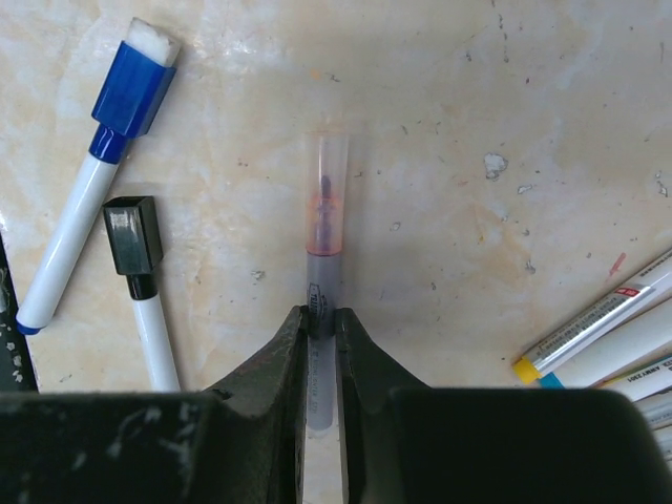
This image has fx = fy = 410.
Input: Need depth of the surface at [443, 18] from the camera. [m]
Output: 0.122 metres.
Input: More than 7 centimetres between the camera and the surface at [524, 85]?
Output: Yes.
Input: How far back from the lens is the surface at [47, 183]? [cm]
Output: 13.0 centimetres, roughly.
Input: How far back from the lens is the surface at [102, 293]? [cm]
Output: That's 14.6 centimetres.
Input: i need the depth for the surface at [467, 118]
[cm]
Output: Somewhere near 13.3 centimetres.
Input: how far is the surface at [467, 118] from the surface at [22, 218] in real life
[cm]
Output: The distance is about 15.0 centimetres.
